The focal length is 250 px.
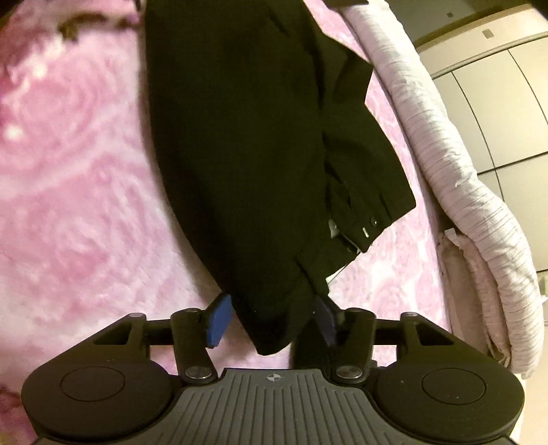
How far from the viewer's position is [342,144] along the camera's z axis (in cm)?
30.6

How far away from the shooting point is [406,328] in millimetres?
76

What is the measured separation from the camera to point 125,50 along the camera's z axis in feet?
0.521

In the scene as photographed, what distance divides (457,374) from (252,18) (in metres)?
0.376

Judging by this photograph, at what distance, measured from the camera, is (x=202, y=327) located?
0.084m

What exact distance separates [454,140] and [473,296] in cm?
39.9

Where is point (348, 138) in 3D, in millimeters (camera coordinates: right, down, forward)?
(107, -128, 313)

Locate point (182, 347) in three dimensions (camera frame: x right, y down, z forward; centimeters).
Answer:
(-2.5, 3.4, 7.0)

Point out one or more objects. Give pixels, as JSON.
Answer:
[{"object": "long black woven trousers", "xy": [247, 143]}, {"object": "pink bed", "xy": [75, 191]}]

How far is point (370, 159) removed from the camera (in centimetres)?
34.1

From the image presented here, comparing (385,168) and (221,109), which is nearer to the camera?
(221,109)

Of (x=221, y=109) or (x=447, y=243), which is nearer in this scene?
(x=221, y=109)

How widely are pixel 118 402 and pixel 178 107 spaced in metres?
0.191

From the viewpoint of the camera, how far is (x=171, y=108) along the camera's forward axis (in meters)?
0.172

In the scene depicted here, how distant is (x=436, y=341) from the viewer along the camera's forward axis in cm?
7.0

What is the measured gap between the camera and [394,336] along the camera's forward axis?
81 mm

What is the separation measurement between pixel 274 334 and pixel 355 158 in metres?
0.248

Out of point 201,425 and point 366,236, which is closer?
point 201,425
